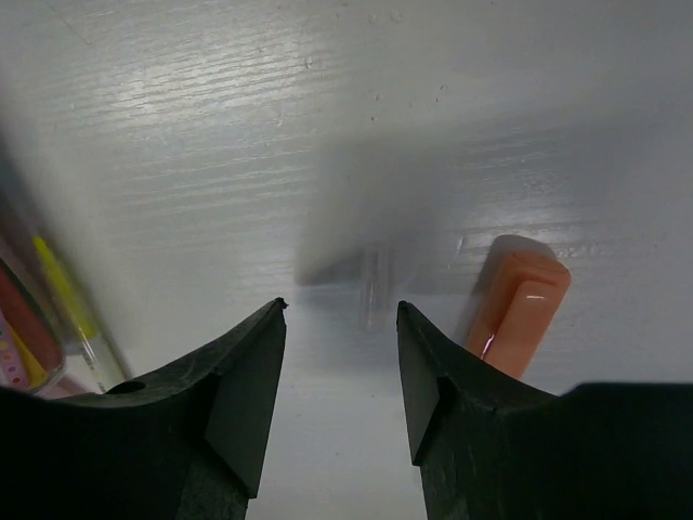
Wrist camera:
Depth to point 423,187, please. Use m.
Around 0.143 m.

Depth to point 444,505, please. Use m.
Around 0.076 m.

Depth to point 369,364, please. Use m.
Around 0.176 m.

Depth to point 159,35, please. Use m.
Around 0.131 m.

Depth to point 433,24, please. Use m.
Around 0.123 m.

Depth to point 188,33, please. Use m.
Around 0.130 m.

